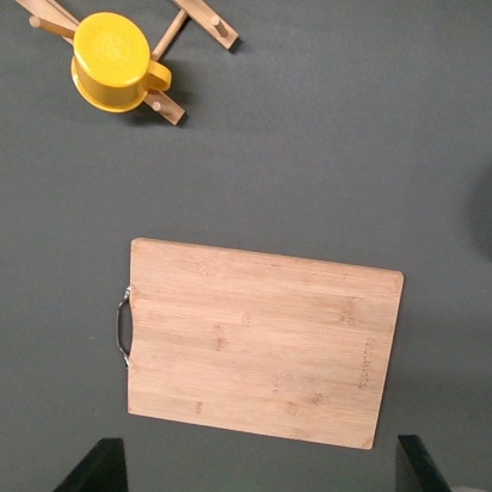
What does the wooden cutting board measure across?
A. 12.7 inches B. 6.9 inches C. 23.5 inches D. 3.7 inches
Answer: A. 12.7 inches
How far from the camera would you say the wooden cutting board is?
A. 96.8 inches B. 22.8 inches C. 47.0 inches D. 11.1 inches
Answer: B. 22.8 inches
